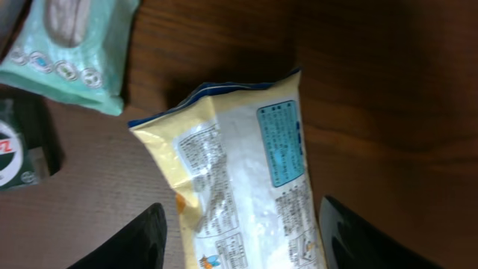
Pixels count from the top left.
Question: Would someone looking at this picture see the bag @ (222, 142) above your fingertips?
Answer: Yes.

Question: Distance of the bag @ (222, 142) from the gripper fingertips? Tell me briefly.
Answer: The bag @ (222, 142) lies roughly 79 mm from the fingertips.

